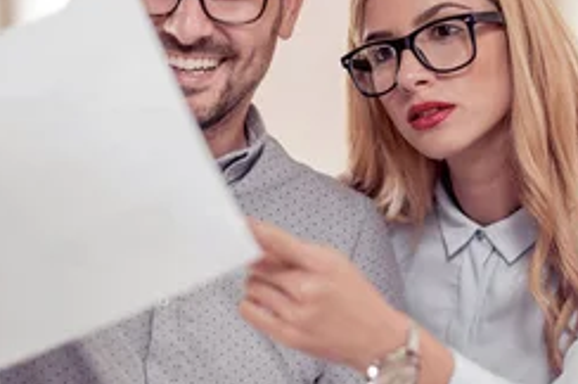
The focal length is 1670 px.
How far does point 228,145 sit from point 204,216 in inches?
21.5

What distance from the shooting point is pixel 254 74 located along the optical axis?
4.88ft

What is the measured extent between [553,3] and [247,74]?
0.43 metres

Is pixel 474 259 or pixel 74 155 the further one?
pixel 474 259

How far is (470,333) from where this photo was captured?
1.74m

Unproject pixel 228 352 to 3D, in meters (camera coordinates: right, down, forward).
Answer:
(-0.05, 0.14, 1.44)

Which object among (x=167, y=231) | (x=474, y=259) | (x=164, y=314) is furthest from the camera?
(x=474, y=259)

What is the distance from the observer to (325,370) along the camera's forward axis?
4.84 feet

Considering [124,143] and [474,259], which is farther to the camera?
[474,259]

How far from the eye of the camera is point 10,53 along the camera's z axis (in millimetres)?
1071

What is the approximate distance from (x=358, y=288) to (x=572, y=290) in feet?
1.69

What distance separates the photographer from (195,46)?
1.43 meters

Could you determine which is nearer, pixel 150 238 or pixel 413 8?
pixel 150 238

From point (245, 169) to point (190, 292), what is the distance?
0.49 ft

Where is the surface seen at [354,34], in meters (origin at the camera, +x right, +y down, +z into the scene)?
(0.07, -0.17, 1.77)

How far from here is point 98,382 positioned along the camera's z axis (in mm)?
1416

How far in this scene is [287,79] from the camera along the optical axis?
498 centimetres

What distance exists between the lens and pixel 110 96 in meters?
1.05

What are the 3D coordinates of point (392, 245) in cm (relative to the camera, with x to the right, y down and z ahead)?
(10, 5, 165)

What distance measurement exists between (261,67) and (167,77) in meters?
0.45

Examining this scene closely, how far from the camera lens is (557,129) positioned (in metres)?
1.69

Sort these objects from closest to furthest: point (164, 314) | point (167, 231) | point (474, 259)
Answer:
1. point (167, 231)
2. point (164, 314)
3. point (474, 259)

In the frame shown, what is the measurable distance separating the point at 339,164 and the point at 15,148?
401 cm
